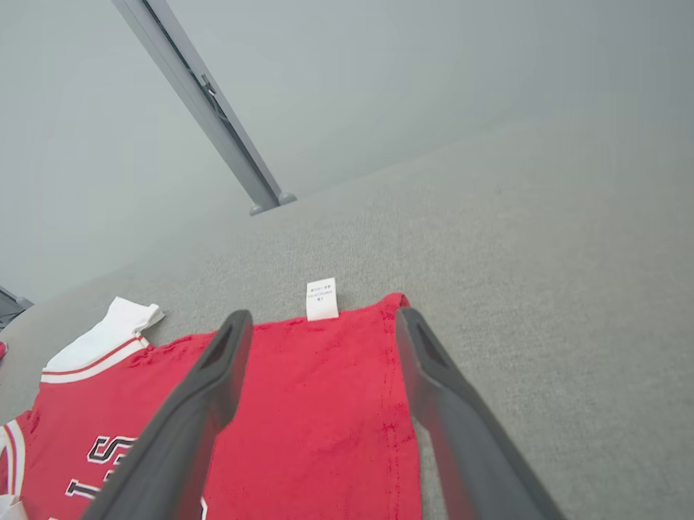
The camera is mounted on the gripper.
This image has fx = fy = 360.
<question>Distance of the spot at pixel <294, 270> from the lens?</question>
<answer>around 33.2 centimeters</answer>
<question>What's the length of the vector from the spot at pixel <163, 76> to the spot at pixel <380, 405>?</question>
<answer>around 64.9 centimeters</answer>
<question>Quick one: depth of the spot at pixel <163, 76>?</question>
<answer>around 60.2 centimeters</answer>
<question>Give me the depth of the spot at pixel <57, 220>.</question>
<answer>around 82.0 centimeters</answer>
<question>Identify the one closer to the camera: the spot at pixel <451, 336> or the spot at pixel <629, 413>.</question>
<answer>the spot at pixel <629, 413></answer>
